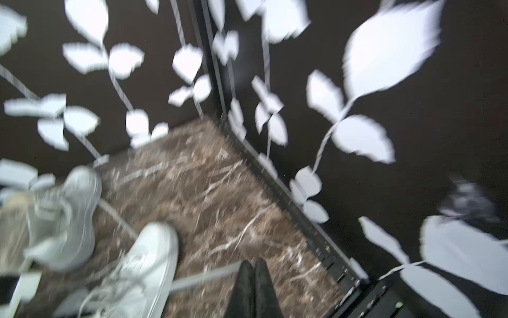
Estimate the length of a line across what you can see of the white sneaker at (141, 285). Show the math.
Actual span ~ 12.0 cm
Opposite edges: (117, 265), (164, 305)
Apparent span = sqrt((164 - 117)**2 + (305 - 265)**2) = 62 px
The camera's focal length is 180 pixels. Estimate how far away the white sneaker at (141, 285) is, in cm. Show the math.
Distance = focal length * actual span / apparent span = 180 * 12.0 / 62 = 34.8 cm
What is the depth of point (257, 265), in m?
0.09
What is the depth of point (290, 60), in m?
0.33
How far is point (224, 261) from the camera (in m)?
0.41
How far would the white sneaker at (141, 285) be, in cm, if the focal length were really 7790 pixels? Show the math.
Distance = focal length * actual span / apparent span = 7790 * 12.0 / 62 = 1507.7 cm
